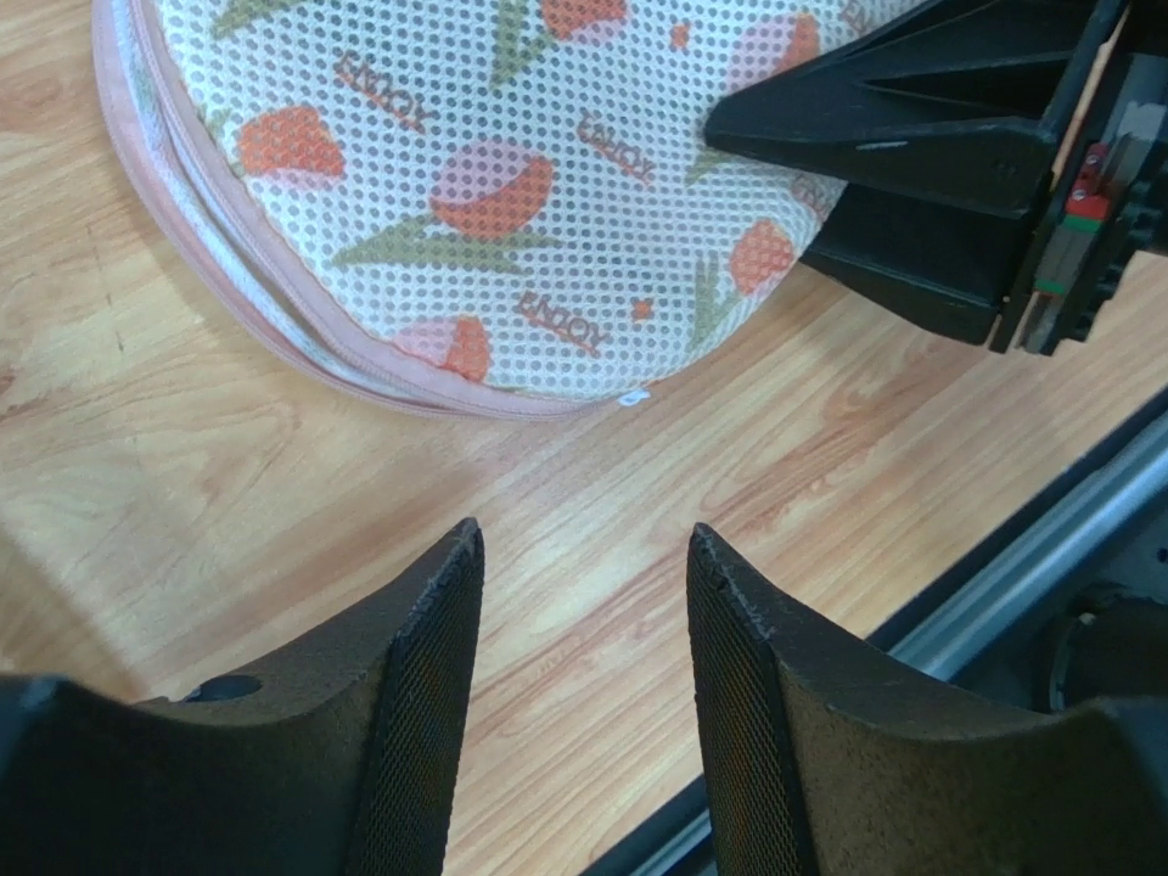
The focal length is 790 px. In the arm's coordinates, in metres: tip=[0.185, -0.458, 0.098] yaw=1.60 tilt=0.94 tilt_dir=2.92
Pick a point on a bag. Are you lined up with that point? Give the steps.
Bag: at (493, 166)
Going straight down, the gripper lands at: (490, 516)
Offset right in the image ≈ -0.011 m
Offset up in the image ≈ 0.085 m
Image right, in the arm's axes = (cos(yaw), sin(yaw)) = (cos(1.60), sin(1.60)) = (-0.029, 1.000)
Image up, in the arm's axes = (-sin(yaw), cos(yaw)) = (-1.000, -0.029)
Move = offset right · image right + offset up · image up = -0.011 · (-0.029, 1.000) + 0.085 · (-1.000, -0.029) = (-0.085, -0.013) m
Goal = tip + move = (0.185, -0.458) + (-0.085, -0.013) = (0.100, -0.471) m
Distance to move = √((-0.085)² + (-0.013)²) = 0.086 m
Lined up (within 0.02 m)? 0.086 ≥ 0.02, so no
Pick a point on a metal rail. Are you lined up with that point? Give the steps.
Metal rail: at (1071, 526)
Going straight down, the gripper lands at: (490, 516)
Offset right in the image ≈ 0.229 m
Offset up in the image ≈ -0.006 m
Image right, in the arm's axes = (cos(yaw), sin(yaw)) = (cos(1.60), sin(1.60)) = (-0.029, 1.000)
Image up, in the arm's axes = (-sin(yaw), cos(yaw)) = (-1.000, -0.029)
Move = offset right · image right + offset up · image up = 0.229 · (-0.029, 1.000) + (-0.006) · (-1.000, -0.029) = (-0.001, 0.229) m
Goal = tip + move = (0.185, -0.458) + (-0.001, 0.229) = (0.184, -0.229) m
Distance to move = √((-0.001)² + 0.229²) = 0.229 m
Lined up (within 0.02 m)? 0.229 ≥ 0.02, so no
